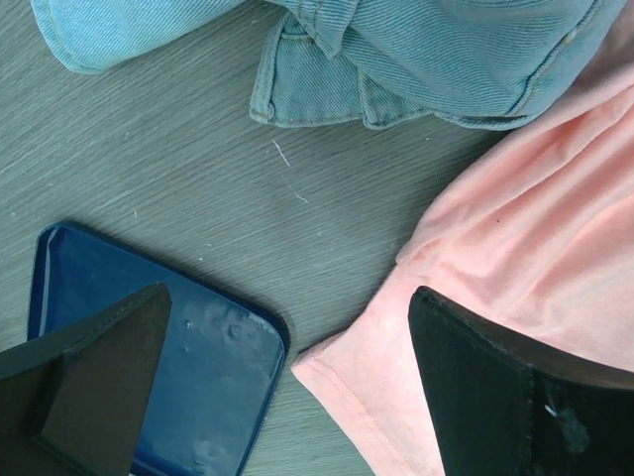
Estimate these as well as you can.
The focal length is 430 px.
the spot at pixel (517, 362)-the spot at pixel (388, 113) closer to camera:
the spot at pixel (517, 362)
the spot at pixel (516, 164) range from camera:
19.2 centimetres
viewer distance to the spot at pixel (300, 363):
25.9 centimetres
the spot at pixel (339, 401) depth estimate:
26.7 centimetres
the spot at pixel (135, 378) depth estimate:
11.6 centimetres
3D dist the spot at pixel (339, 401) to the spot at pixel (135, 378):
17.5 centimetres
